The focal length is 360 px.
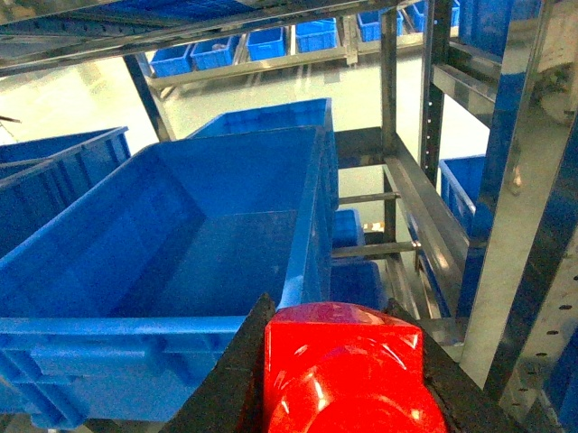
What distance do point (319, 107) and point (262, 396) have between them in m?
1.019

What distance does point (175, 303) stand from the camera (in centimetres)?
53.3

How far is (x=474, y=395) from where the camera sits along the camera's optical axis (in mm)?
65

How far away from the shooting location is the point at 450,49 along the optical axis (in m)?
0.848

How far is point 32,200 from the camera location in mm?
740

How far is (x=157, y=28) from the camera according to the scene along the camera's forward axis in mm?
604

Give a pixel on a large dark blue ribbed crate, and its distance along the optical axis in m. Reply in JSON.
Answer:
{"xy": [172, 271], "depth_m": 0.596}

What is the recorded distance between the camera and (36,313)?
40.0 cm

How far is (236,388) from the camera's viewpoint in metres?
0.064

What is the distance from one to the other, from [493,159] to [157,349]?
29.3 centimetres

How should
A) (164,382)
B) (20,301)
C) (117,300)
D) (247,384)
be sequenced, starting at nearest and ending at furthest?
1. (247,384)
2. (164,382)
3. (20,301)
4. (117,300)

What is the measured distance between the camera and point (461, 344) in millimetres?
410

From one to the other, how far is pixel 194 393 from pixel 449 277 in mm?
517

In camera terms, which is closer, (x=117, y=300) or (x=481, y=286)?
(x=481, y=286)

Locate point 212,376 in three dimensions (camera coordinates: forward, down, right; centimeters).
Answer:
(6.7, 2.8, -1.5)

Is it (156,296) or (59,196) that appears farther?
(59,196)

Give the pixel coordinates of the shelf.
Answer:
[520,181]

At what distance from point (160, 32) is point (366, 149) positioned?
2.137 feet

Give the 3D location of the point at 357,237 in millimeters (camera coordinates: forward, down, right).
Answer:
(1210, 41, 210)

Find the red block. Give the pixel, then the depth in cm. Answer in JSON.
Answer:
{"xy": [349, 369], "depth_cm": 6.4}
